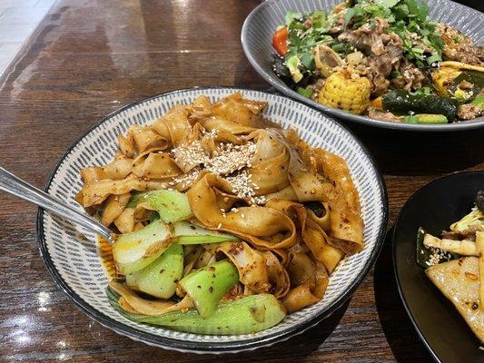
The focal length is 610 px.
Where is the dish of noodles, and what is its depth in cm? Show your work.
Location: (206, 240)
Opposite edges: (40, 234), (386, 210)
Apparent size = √((386 - 40)² + (234 - 210)²) = 347 px
Physical size ≈ 22.6 cm
Depth = focal length · physical size / apparent size = 610 · 22.6 / 347 = 39.7 cm
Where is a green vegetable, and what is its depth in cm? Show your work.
Location: (221, 318)
Opposite edges: (113, 308), (284, 315)
Apparent size = √((284 - 113)² + (315 - 308)²) = 171 px
Physical size ≈ 9.9 cm
Depth = focal length · physical size / apparent size = 610 · 9.9 / 171 = 35.3 cm
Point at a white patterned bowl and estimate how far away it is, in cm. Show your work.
Location: (89, 267)
Opposite edges: (40, 240), (386, 201)
Apparent size = √((386 - 40)² + (240 - 201)²) = 348 px
Physical size ≈ 22.6 cm
Depth = focal length · physical size / apparent size = 610 · 22.6 / 348 = 39.6 cm
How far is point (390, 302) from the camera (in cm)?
39.6
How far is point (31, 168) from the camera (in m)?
0.488
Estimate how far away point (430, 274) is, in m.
0.381
